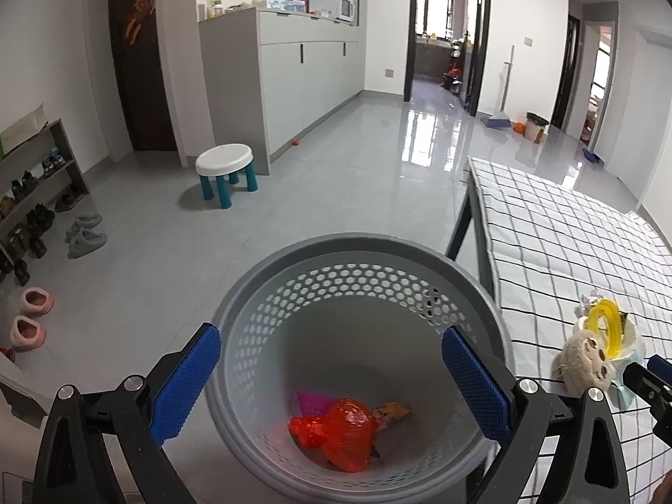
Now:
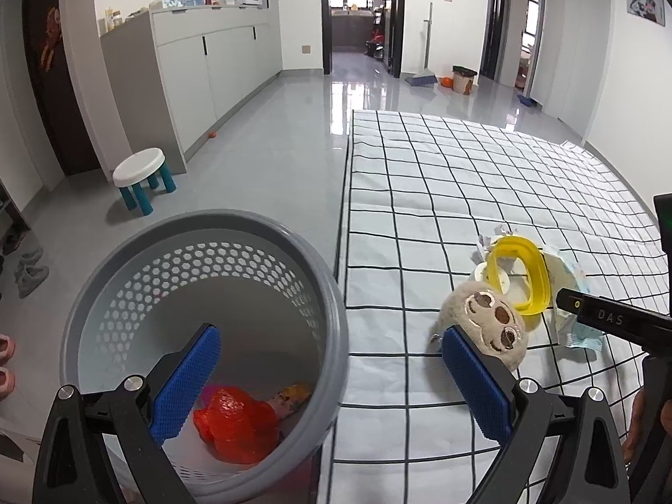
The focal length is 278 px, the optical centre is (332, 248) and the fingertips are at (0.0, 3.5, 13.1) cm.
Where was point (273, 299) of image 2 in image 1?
[406, 322]
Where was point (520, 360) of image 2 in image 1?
[607, 386]
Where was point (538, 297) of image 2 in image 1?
[612, 346]
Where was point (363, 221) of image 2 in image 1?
[506, 270]
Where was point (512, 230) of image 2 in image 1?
[599, 293]
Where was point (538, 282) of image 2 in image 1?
[613, 336]
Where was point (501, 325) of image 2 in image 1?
[601, 361]
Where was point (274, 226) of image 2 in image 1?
[449, 263]
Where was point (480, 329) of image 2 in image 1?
[591, 362]
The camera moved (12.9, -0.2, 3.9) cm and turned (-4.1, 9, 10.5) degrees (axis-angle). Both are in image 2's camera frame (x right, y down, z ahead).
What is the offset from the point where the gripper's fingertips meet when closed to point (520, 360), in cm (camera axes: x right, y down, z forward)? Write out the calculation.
Same point in image 1: (607, 386)
Lens distortion: too large to triangulate
Estimated depth ≈ 14.3 cm
Right of the camera ≈ 12.6 cm
Down from the camera ≈ 7.5 cm
From the fingertips = (right, down, depth) - fingertips = (12.6, 7.5, 14.3) - (0.0, 3.5, 13.1) = (12.6, 4.0, 1.2) cm
Between the fingers? no
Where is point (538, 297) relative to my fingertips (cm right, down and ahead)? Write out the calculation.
Same point in image 1: (612, 346)
Lens distortion: too large to triangulate
Estimated depth ≈ 20.2 cm
Right of the camera ≈ 19.0 cm
Down from the camera ≈ 4.5 cm
From the fingertips = (right, down, depth) - fingertips = (19.0, 4.5, 20.2) - (0.0, 3.5, 13.1) = (19.0, 1.0, 7.1) cm
Between the fingers? no
